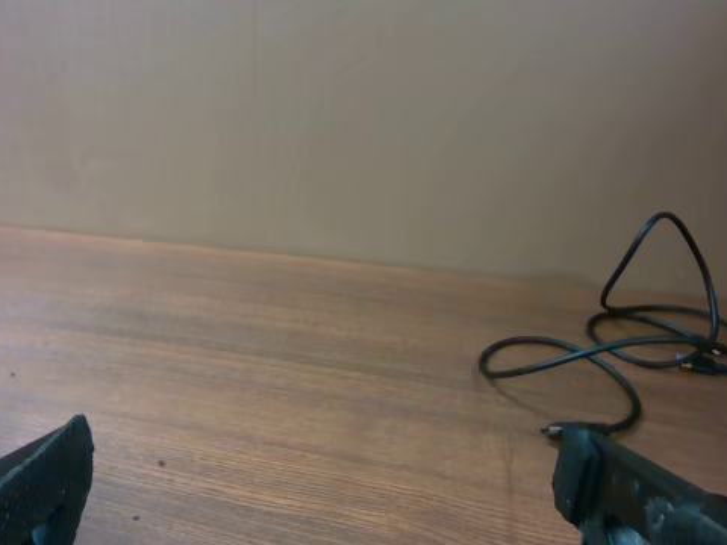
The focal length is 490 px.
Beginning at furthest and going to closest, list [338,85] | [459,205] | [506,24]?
1. [459,205]
2. [338,85]
3. [506,24]

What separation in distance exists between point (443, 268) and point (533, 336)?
0.166 m

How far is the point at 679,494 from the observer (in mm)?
70

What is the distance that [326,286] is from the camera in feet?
1.881

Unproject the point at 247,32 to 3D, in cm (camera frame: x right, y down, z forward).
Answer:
(-13.2, -27.3, 54.7)

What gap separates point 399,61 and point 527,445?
40.7 cm

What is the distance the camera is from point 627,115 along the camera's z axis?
0.532m

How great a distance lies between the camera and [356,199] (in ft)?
2.009

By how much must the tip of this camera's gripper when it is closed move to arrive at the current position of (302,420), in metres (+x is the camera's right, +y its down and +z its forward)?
(-0.041, 0.078, 0.278)

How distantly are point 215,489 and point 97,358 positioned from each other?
0.194 meters

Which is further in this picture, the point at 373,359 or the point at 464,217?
the point at 464,217

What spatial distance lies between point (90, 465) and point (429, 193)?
53.8cm

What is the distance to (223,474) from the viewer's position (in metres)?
0.320

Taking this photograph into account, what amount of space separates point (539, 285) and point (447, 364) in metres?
0.222

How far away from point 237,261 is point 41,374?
0.897ft

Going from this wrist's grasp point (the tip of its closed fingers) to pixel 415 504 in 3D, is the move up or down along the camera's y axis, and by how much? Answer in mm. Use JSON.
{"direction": "down", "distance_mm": 112}

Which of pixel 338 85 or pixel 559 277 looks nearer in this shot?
pixel 338 85

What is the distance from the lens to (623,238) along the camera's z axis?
0.588 metres

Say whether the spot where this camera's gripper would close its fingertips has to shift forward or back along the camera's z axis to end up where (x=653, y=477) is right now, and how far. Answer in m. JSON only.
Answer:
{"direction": "back", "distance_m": 0.019}

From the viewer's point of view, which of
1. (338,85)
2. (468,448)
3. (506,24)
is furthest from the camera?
(338,85)

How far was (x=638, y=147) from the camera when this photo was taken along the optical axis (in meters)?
0.545

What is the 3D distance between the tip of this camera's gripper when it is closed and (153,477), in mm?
273

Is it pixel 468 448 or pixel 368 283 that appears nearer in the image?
pixel 468 448

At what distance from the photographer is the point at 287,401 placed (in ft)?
1.278

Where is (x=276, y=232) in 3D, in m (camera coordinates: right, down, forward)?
(-0.116, -0.053, 0.646)

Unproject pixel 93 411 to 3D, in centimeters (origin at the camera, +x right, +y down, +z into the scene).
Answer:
(-20.7, 10.6, 36.2)

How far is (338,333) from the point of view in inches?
19.12
